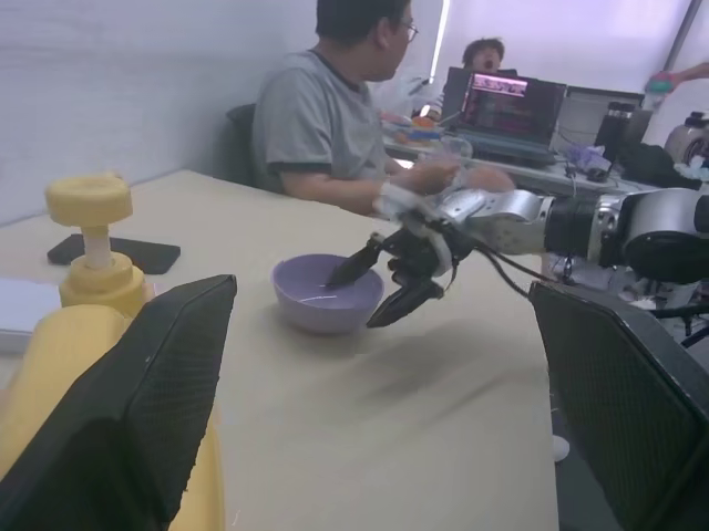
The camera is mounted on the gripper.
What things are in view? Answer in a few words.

Bowl, robot arm, yellow pump bottle, laptop, people, table

For this image, determine the depth of pixel 613,212. In meters, please. Leave out the unit.

0.377

If I'm looking through this camera, how far away is pixel 604,181, in meters? Leave out the unit.

1.280

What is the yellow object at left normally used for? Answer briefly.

Dispensing liquid by pumping

I need to know: is pixel 230,185 nearer the camera than pixel 599,361 is? Reply YES or NO.

NO

How much more distant than the bowl near 327,292 is the seated person near 334,111, in meters? Leave out the unit.

0.436

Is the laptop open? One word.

Yes

